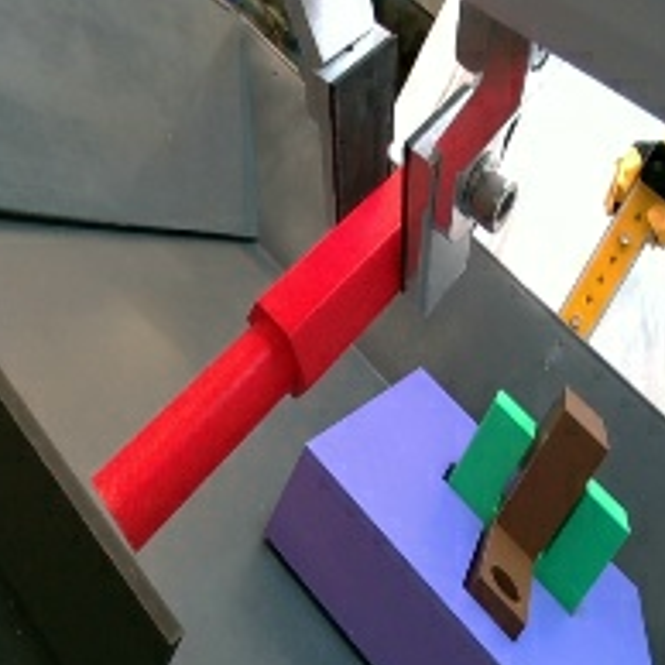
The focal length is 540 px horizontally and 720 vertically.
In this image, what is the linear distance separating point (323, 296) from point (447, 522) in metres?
0.22

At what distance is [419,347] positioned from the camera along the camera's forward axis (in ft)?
1.87

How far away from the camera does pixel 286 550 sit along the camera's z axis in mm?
295

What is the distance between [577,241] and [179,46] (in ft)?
1.54

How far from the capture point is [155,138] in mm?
501

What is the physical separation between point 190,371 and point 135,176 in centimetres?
17.1

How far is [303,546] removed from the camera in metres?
0.29

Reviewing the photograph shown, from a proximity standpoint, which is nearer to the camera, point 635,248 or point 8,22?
point 8,22

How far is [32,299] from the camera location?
0.33 metres

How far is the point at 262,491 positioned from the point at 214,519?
43 mm

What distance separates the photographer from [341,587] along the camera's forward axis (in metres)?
0.28

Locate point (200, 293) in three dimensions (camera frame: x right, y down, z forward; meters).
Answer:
(-0.112, -0.025, 0.465)

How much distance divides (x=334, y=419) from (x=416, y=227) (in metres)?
0.33

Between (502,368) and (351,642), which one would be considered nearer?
(351,642)

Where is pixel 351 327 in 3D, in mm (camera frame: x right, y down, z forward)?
(5, -1, 133)

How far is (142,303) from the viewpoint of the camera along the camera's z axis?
0.40 meters

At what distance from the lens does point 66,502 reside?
0.18m

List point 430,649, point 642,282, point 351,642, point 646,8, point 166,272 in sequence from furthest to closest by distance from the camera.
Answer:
point 642,282 → point 166,272 → point 351,642 → point 430,649 → point 646,8

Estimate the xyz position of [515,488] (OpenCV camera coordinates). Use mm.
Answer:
(113, 72, 321)

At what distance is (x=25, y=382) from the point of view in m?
0.28

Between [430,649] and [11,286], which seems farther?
[11,286]

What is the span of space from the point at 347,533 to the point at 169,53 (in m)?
0.42

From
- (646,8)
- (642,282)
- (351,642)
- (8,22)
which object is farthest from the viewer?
(642,282)
